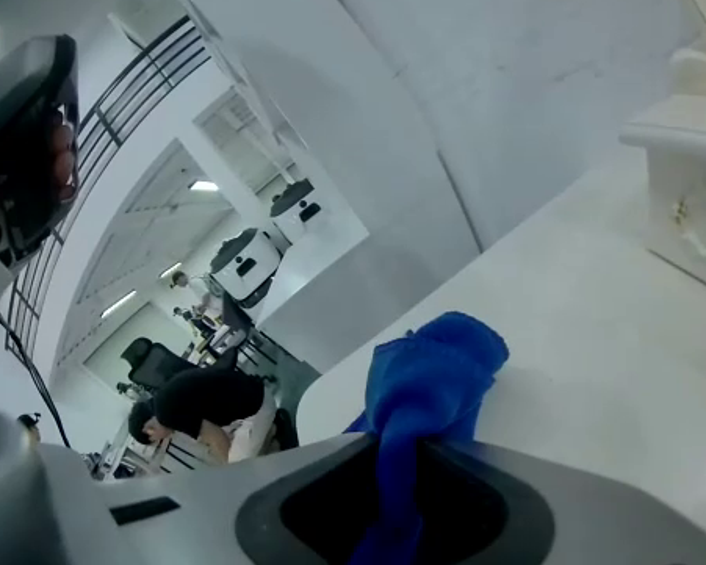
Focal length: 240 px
How far does the camera sit from the spot at (551, 193) (cm)? No need to be exact. Answer: 29
So how far away from us is the spot at (298, 320) in this picture (cm)? No need to be exact. Answer: 60
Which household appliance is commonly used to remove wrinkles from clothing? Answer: A clothes iron.
How far away from the viewer does the blue cloth near (423, 395) sit (cm)? No need to be exact. Answer: 9
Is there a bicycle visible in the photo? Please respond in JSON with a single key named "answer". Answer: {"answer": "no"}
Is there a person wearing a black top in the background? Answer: Yes, a person in a black top is visible in the background.
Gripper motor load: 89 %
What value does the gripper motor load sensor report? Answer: The gripper motor load is reported as 89 %.
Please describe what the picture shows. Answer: A wrist or gripper camera shows a blue cloth at the gripper beside a white surface, with a tilted view of a bright white room containing people, office chairs and a curved railing in the background.
Which would the camera see as farther away: the spot at (368, 108) or the spot at (332, 249)? Answer: spot at (332, 249)
